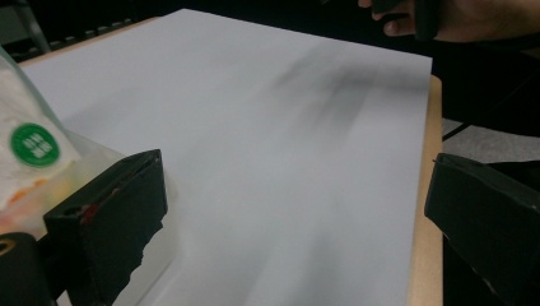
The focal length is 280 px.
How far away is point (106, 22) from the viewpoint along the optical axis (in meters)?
2.30

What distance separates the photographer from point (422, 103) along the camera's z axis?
0.35 metres

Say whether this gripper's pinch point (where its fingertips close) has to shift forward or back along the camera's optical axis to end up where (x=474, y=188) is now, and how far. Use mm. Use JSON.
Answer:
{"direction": "back", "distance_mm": 42}

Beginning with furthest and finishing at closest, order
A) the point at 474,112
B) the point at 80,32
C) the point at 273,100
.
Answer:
the point at 80,32, the point at 474,112, the point at 273,100

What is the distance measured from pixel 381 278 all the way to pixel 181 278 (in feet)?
0.42

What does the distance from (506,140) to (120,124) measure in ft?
5.59

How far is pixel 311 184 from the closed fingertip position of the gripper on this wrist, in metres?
0.13

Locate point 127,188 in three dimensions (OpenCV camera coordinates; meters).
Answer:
(-0.035, 0.009, 0.068)

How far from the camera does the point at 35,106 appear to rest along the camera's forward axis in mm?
164

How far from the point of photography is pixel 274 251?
0.19 meters

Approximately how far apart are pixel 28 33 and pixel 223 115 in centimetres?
173.6

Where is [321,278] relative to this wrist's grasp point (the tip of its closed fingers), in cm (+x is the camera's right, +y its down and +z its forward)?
(2.4, 7.4, 6.5)

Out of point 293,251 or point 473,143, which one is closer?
point 293,251

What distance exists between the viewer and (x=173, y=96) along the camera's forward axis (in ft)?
1.10

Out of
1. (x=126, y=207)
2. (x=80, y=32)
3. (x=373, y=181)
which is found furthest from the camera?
(x=80, y=32)

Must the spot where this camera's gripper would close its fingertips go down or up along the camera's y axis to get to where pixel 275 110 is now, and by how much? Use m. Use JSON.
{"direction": "up", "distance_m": 0.058}

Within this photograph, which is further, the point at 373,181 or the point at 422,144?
the point at 422,144

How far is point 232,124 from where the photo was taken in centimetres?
29.8

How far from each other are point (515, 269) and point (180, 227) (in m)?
0.19

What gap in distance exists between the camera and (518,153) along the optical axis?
4.283ft

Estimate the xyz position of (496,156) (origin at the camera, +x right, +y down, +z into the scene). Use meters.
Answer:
(1.063, 0.014, 1.289)

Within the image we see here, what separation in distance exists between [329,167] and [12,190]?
0.22 metres

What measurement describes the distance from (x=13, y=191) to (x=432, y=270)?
25.3cm

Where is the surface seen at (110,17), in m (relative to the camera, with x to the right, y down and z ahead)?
(-1.348, -1.146, 2.309)

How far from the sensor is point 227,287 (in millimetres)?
171

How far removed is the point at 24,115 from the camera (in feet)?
0.51

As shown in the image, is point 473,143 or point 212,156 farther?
point 473,143
